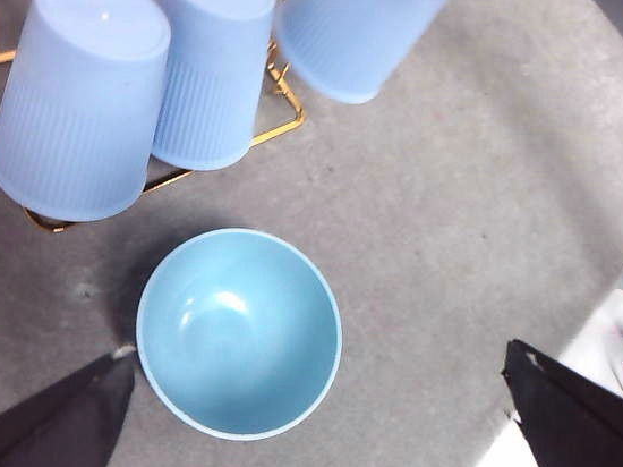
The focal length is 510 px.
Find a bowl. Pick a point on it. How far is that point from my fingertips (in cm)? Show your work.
Where the fingertips would meet: at (325, 359), depth ≈ 12.3 cm
Bowl: at (238, 331), depth ≈ 34.1 cm
Ahead = object depth − fingertip depth = 34.1 − 12.3 = 21.8 cm
Right of the fingertips ≈ -5.6 cm
Down from the fingertips ≈ 3.4 cm
Total distance = √(ahead² + right² + down²) = √(21.8² + (-5.6)² + 3.4²) = 22.8 cm
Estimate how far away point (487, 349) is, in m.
0.44
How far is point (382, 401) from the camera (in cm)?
37.8
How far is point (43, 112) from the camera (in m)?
0.24
